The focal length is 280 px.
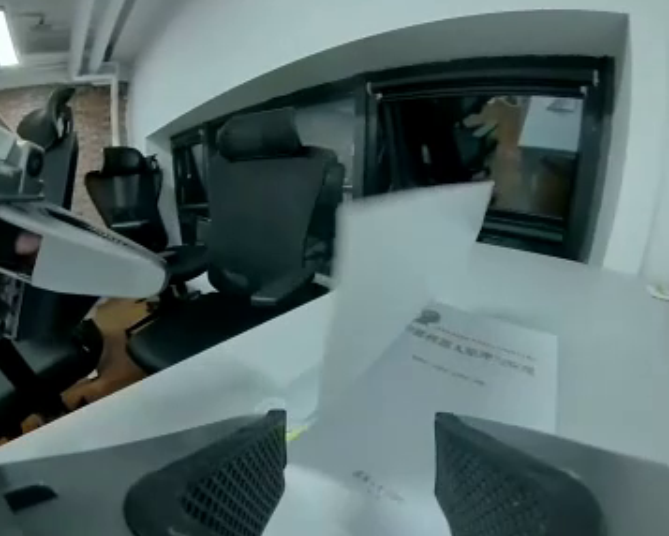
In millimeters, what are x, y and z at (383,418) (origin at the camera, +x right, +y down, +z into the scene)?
(33, 105, 180)

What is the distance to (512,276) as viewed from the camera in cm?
45.2

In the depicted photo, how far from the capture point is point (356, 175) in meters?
1.25

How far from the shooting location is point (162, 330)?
86.9cm

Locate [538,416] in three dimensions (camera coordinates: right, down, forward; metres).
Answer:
(0.147, 0.108, 0.161)

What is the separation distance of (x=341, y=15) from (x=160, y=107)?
1.94 meters

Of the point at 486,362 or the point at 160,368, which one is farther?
the point at 160,368

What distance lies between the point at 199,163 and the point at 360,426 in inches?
110.68

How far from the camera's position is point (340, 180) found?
145.8 centimetres

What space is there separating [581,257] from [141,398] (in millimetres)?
1097

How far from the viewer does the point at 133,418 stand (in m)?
0.18

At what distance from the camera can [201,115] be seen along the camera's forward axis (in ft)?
5.91

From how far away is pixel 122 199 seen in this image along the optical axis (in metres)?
1.46

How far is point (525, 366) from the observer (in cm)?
21.7

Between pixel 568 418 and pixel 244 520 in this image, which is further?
pixel 568 418

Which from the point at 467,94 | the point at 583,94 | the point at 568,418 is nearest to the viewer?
the point at 568,418

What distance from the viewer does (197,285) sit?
182.8 cm

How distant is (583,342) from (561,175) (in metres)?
1.19

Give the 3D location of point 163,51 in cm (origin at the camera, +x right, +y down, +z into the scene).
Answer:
(-141.7, -176.0, 183.4)

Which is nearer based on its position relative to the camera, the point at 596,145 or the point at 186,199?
the point at 596,145

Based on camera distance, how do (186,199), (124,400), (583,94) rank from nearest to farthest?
(124,400), (583,94), (186,199)

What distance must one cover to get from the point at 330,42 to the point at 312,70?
240 millimetres

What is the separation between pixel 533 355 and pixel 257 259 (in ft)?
3.13
